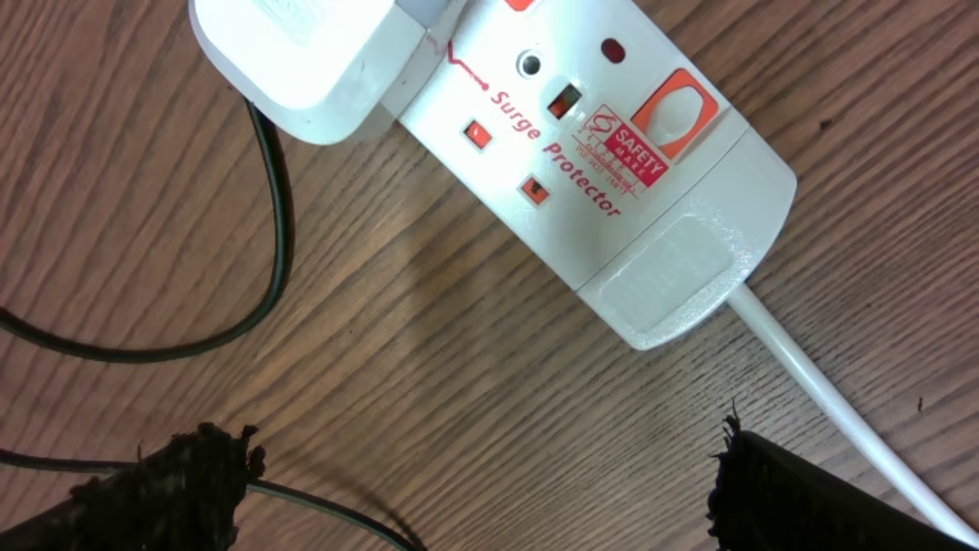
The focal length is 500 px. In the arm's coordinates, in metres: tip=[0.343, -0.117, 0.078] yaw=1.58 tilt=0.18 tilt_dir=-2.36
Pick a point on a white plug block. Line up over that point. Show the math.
White plug block: pixel (306, 61)
Spot straight below the gripper: (517, 301)
Gap right in the image ≈ -0.043 m
Gap up in the image ≈ 0.073 m
Image right, in the arm's axes = (cos(yaw), sin(yaw)) = (cos(1.58), sin(1.58)) = (-0.009, 1.000)
Image up, in the arm's axes = (-sin(yaw), cos(yaw)) = (-1.000, -0.009)
Move = gap right * image right + gap up * image up = -0.043 * (-0.009, 1.000) + 0.073 * (-1.000, -0.009) = (-0.073, -0.044) m
New position = tip + move = (0.343, -0.117) + (-0.073, -0.044) = (0.270, -0.161) m
Length of the move = sqrt((-0.073)^2 + (-0.044)^2) = 0.085 m
Lined up to begin with (within 0.02 m)? 0.085 >= 0.02, so no
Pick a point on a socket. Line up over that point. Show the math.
Socket: pixel (614, 153)
Spot straight below the gripper: (517, 301)
Gap right in the image ≈ 0.025 m
Gap up in the image ≈ 0.053 m
Image right, in the arm's axes = (cos(yaw), sin(yaw)) = (cos(1.58), sin(1.58)) = (-0.009, 1.000)
Image up, in the arm's axes = (-sin(yaw), cos(yaw)) = (-1.000, -0.009)
Move = gap right * image right + gap up * image up = 0.025 * (-0.009, 1.000) + 0.053 * (-1.000, -0.009) = (-0.053, 0.025) m
New position = tip + move = (0.343, -0.117) + (-0.053, 0.025) = (0.290, -0.092) m
Length of the move = sqrt((-0.053)^2 + 0.025^2) = 0.059 m
Lined up to begin with (within 0.02 m)? 0.059 >= 0.02, so no
